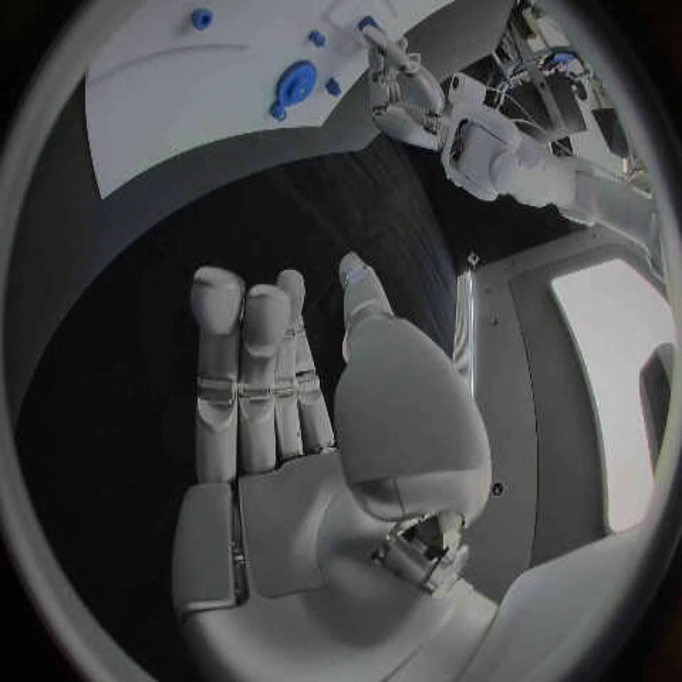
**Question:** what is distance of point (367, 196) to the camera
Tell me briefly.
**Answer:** Looks like 1.12 m.

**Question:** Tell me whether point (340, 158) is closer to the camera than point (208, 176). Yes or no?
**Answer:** no

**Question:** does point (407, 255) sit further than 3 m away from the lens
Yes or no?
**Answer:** no

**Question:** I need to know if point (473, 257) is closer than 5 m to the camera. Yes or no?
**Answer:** yes

